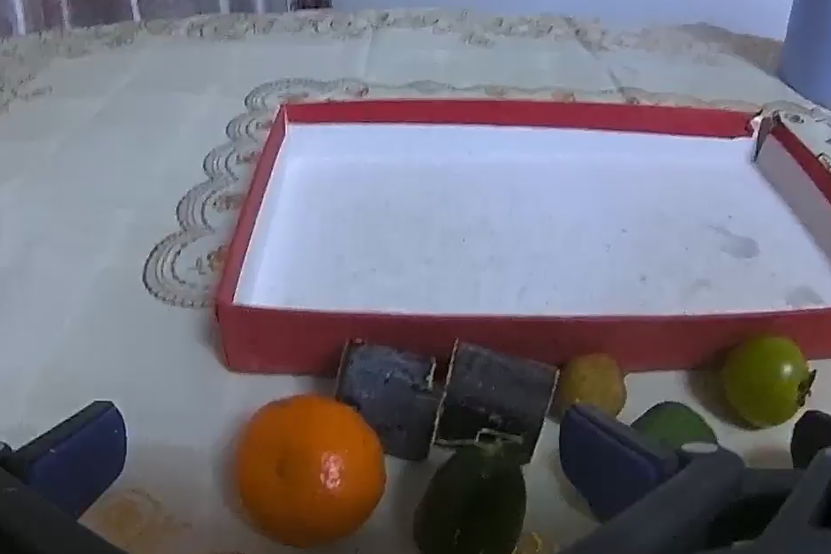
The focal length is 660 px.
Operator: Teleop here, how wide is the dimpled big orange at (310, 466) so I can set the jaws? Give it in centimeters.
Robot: From the image, the width of the dimpled big orange at (310, 466) is estimated at 4.2 centimeters.
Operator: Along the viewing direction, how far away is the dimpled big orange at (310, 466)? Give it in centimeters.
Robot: The dimpled big orange at (310, 466) sits 17.1 centimeters from the camera.
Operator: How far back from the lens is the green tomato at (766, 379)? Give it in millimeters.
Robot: Along the camera's viewing axis, the green tomato at (766, 379) is 197 millimeters out.
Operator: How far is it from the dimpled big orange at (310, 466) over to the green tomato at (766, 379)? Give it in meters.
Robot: The Euclidean distance from the dimpled big orange at (310, 466) to the green tomato at (766, 379) measures 0.163 meters.
